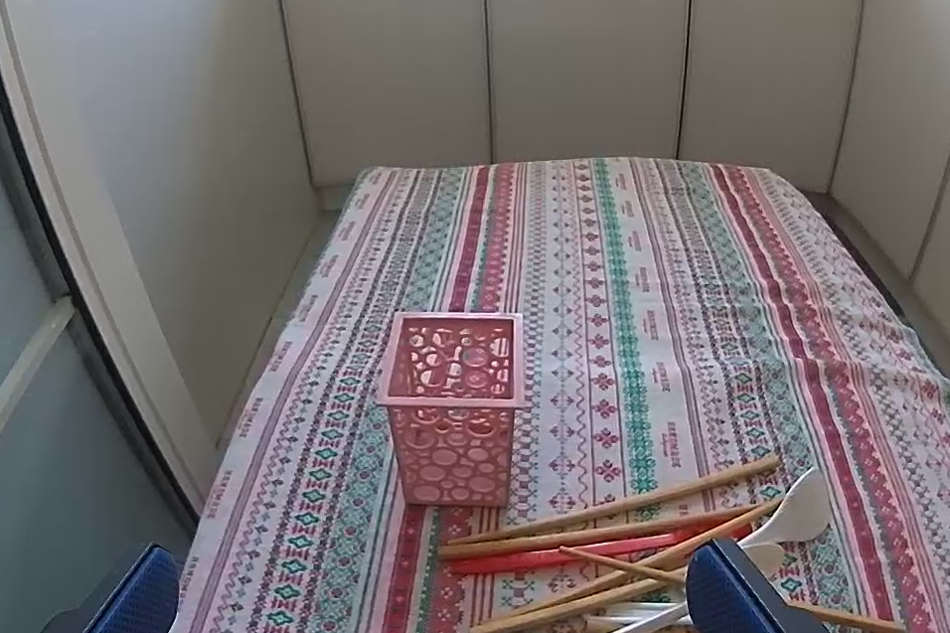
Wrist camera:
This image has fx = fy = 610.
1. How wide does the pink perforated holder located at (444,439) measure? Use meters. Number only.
0.069
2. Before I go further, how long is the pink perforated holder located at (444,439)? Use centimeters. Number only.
12.0
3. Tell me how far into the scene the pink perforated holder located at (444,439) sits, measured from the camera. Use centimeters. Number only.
34.4
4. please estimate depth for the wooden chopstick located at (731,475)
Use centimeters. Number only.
38.2
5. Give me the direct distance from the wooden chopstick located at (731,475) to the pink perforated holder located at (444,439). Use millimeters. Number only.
205
